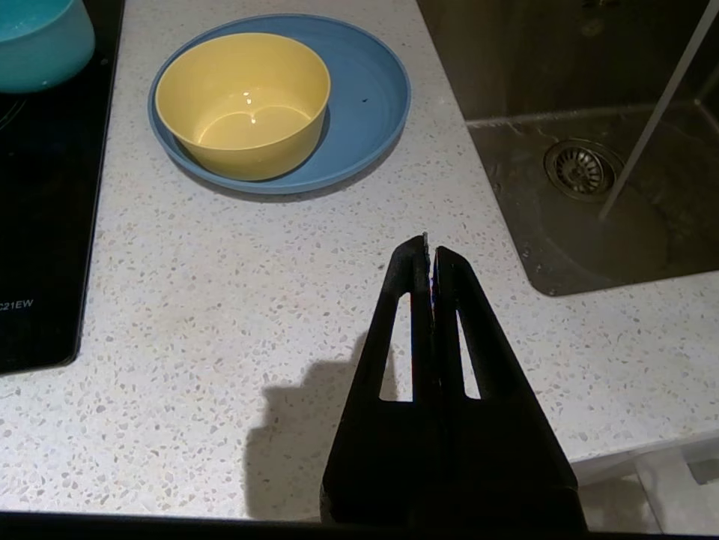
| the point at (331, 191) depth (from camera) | 35 centimetres |
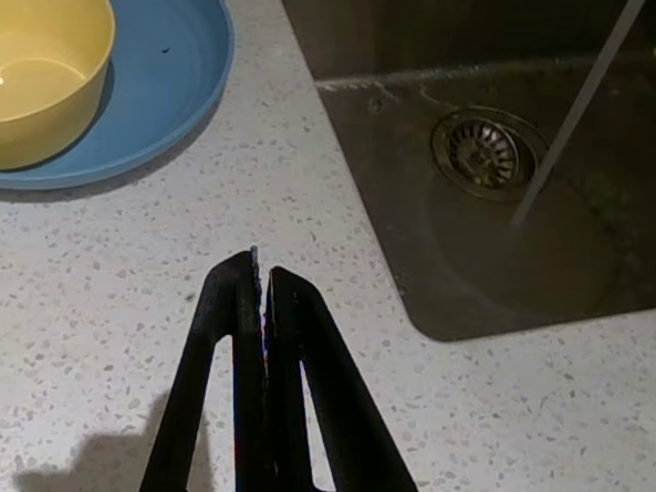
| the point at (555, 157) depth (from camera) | 70 centimetres |
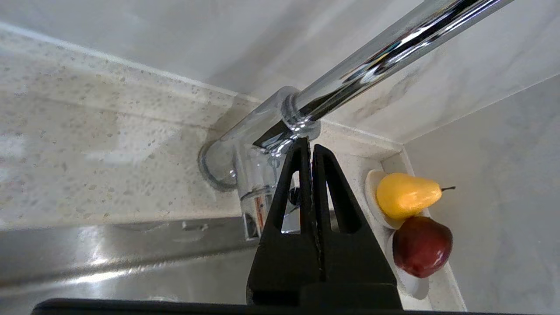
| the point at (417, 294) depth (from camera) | 42 centimetres |
